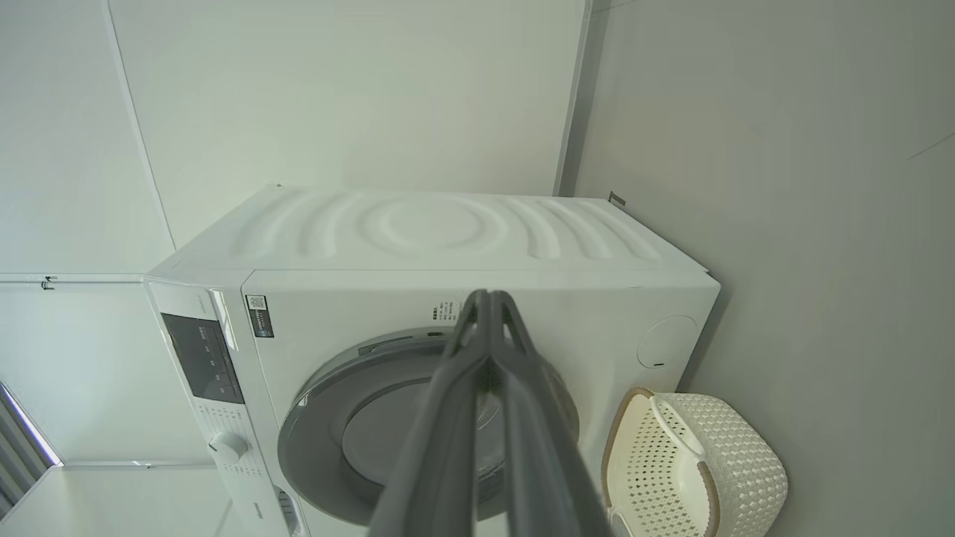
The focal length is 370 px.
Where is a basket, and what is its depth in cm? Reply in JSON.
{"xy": [674, 463], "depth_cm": 63.8}
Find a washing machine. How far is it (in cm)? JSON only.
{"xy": [310, 297], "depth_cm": 42.1}
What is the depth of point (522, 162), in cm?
103.3
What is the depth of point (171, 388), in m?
1.116
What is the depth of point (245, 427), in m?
0.493
